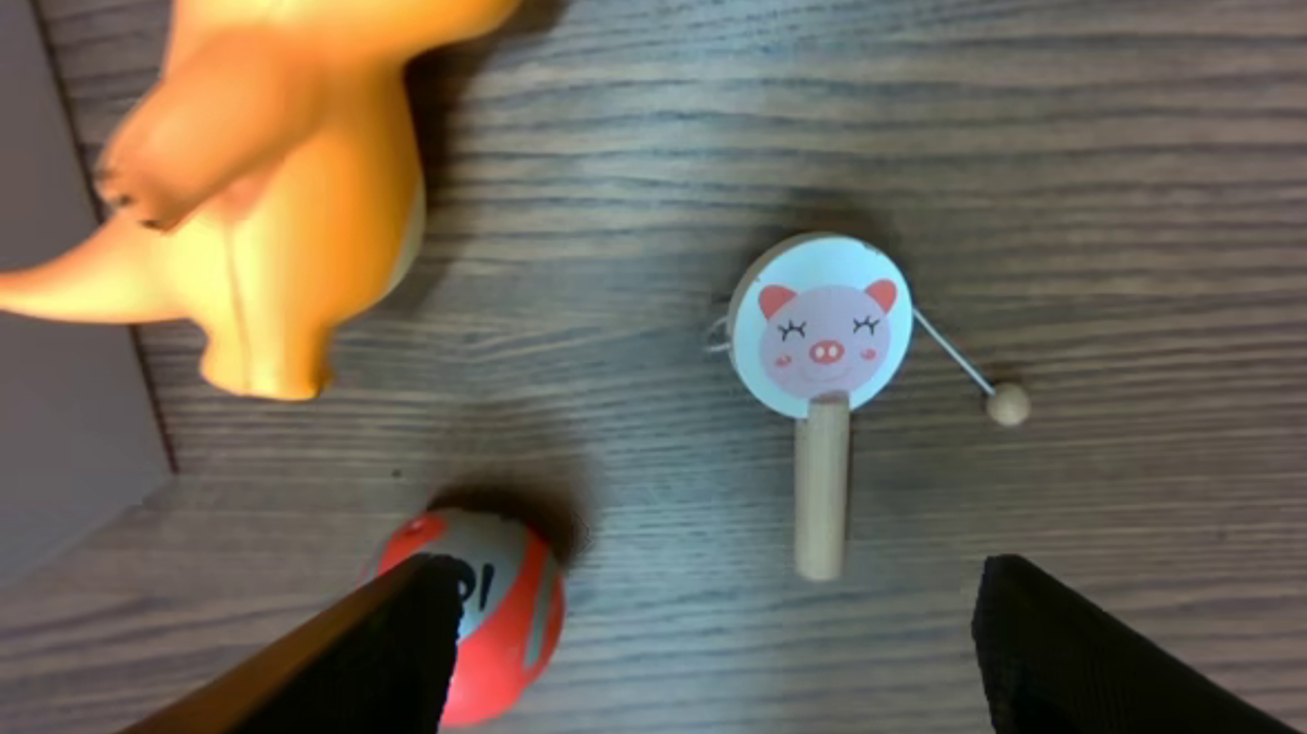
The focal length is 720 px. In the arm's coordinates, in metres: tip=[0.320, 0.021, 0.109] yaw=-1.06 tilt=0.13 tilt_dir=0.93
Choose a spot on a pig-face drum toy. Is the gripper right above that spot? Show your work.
Pig-face drum toy: pixel (823, 305)
Where the gripper would land: (726, 357)
Error right in the picture ≈ 0.023 m
Error up in the picture ≈ 0.013 m
Picture right, in the arm's axes = (cos(yaw), sin(yaw)) = (cos(-1.06), sin(-1.06)) = (0.489, -0.872)
Picture up, in the arm's axes = (-sin(yaw), cos(yaw)) = (0.872, 0.489)
Move = error right × picture right + error up × picture up = 0.023 × (0.489, -0.872) + 0.013 × (0.872, 0.489) = (0.023, -0.014) m
New position = tip + move = (0.320, 0.021) + (0.023, -0.014) = (0.343, 0.007) m
Length of the move = √(0.023² + (-0.014)²) = 0.027 m
Lined up (within 0.02 m)? 0.027 ≥ 0.02, so no
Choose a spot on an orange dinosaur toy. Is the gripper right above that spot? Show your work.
Orange dinosaur toy: pixel (258, 181)
Where the gripper would land: (726, 357)
Error right in the picture ≈ -0.092 m
Error up in the picture ≈ 0.047 m
Picture right, in the arm's axes = (cos(yaw), sin(yaw)) = (cos(-1.06), sin(-1.06)) = (0.489, -0.872)
Picture up, in the arm's axes = (-sin(yaw), cos(yaw)) = (0.872, 0.489)
Move = error right × picture right + error up × picture up = -0.092 × (0.489, -0.872) + 0.047 × (0.872, 0.489) = (-0.004, 0.103) m
New position = tip + move = (0.320, 0.021) + (-0.004, 0.103) = (0.316, 0.124) m
Length of the move = √((-0.004)² + 0.103²) = 0.103 m
Lined up (within 0.02 m)? 0.103 ≥ 0.02, so no
